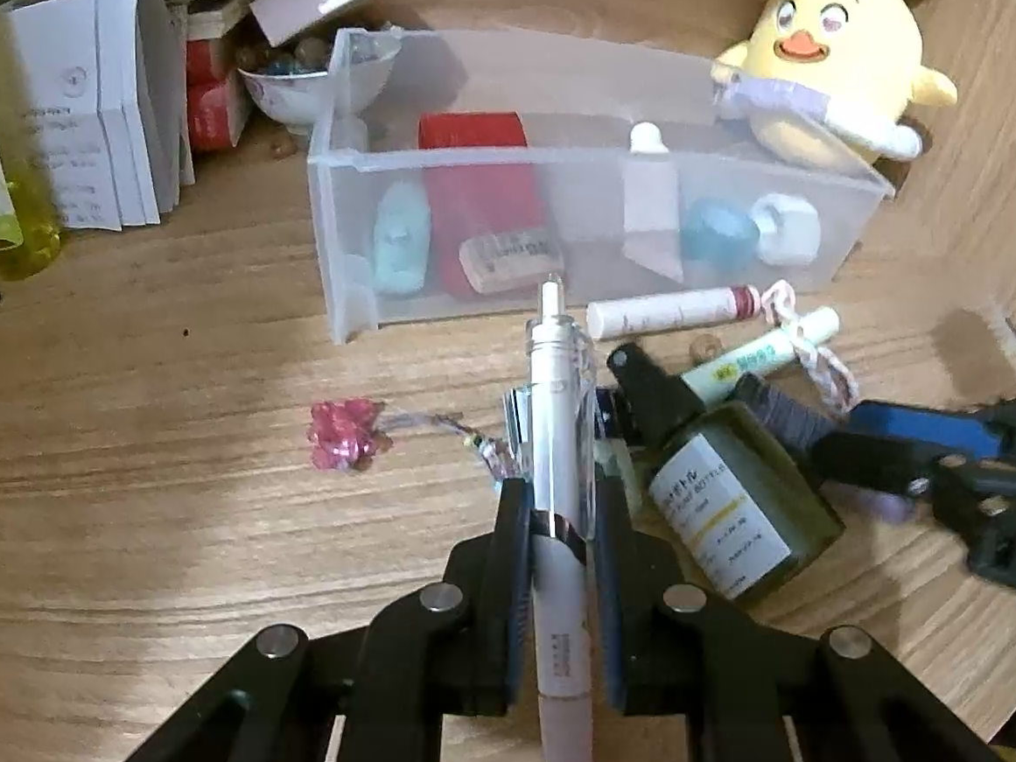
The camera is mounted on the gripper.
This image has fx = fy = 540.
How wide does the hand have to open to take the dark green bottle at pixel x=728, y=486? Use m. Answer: ~0.037 m
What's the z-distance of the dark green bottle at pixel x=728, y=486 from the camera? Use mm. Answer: ~134 mm
